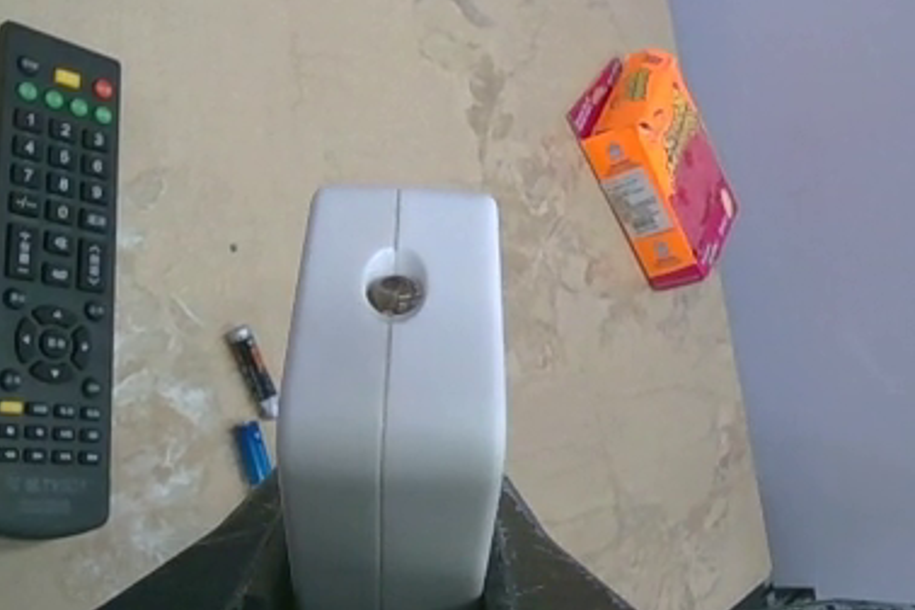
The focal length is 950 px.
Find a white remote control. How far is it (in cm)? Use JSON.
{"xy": [388, 427], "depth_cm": 7.9}
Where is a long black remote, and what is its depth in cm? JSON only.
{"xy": [49, 282], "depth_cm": 32.9}
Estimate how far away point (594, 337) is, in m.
0.63
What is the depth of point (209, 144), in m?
0.42
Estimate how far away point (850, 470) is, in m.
0.79
